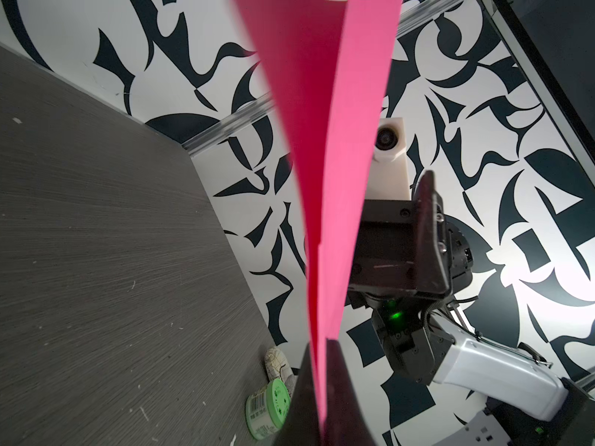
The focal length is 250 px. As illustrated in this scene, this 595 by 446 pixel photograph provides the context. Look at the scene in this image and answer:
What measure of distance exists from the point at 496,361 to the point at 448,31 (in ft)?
2.739

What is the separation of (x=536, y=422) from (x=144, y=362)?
48.3cm

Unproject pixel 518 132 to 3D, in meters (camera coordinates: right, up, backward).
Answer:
(0.623, 0.239, -0.644)

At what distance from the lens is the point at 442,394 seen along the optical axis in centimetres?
67.2

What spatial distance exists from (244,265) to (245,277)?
3.2cm

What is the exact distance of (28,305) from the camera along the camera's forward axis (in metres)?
0.237

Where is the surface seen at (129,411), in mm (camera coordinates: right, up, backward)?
(-166, -176, -270)

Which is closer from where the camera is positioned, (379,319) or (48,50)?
(379,319)

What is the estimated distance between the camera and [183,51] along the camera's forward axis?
49.9cm

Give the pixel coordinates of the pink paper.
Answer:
(325, 154)

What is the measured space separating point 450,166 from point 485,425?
1.837 feet

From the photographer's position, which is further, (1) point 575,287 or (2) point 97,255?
(1) point 575,287

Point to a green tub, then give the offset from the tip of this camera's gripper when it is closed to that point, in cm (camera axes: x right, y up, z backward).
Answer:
[270,405], offset (-5.0, -22.9, -32.3)

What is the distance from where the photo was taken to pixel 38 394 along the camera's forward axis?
21.7 cm

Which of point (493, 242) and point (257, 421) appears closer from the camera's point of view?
point (257, 421)

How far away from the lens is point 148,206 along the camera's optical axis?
45.9cm

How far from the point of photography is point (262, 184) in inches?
30.26

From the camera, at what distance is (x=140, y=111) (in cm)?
57.7

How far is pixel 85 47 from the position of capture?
41.7cm
